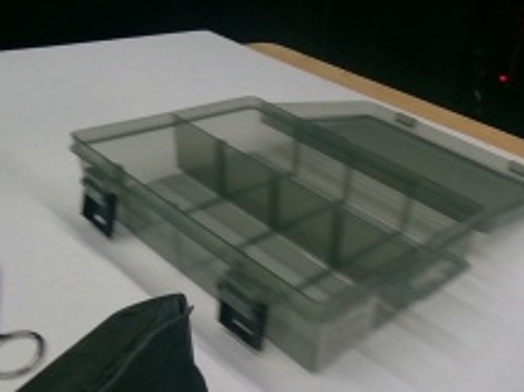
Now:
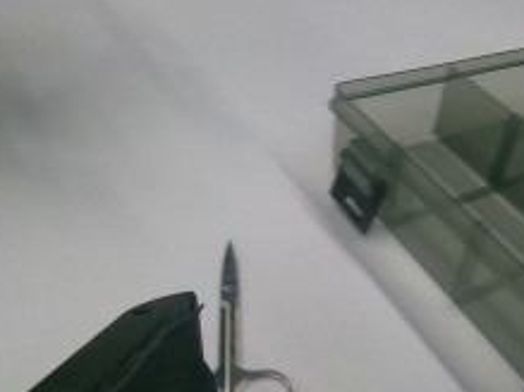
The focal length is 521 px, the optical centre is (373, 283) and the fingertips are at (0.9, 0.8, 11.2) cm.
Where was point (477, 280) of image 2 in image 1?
[198, 257]
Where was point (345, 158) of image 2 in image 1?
[87, 186]
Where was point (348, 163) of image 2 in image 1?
[86, 186]
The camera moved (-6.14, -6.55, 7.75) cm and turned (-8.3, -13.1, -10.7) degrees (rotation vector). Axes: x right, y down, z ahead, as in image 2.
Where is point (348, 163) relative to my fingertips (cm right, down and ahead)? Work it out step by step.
In image 1: (86, 186)
Lens distortion: small
Corrected for the turn = (86, 186) rotated by (8.3, 13.1, 10.7) degrees = (245, 78)
Parallax in x = 245 − 348 = -103 px
Pixels from centre = 245 − 373 = -128 px
Depth = (focal length × move right − pixels from centre × move ahead) ÷ parallax = (521 × (-6.14) − (-128) × 7.75) ÷ (-103) = (-3198.94 − (-992)) ÷ (-103) = -2206.94 ÷ (-103) = 21.4 cm
Right of the camera = (x − centre x) × depth ÷ focal length = (348 − 373) × 21.4 ÷ 521 = -1.0 cm
Down from the camera = (y − centre y) × depth ÷ focal length = (163 − 283) × 21.4 ÷ 521 = -4.9 cm
From the fingertips = (right, down, depth) − fingertips = (-1.0, -4.9, 21.4) − (0.9, 0.8, 11.2) = (-1.9, -5.7, 10.2) cm
Between the fingers? no
